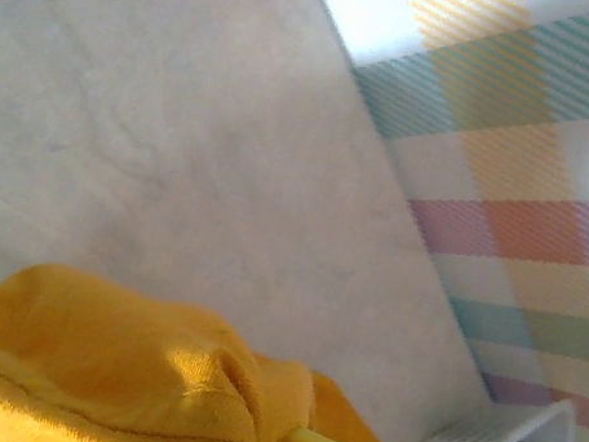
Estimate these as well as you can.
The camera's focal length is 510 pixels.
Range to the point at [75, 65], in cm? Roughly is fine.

~32 centimetres

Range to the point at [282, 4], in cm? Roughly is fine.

~45 centimetres

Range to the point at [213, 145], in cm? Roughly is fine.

~40 centimetres

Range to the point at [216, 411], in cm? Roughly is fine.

~8 centimetres

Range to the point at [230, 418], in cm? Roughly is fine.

~8 centimetres

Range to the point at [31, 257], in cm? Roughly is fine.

~31 centimetres

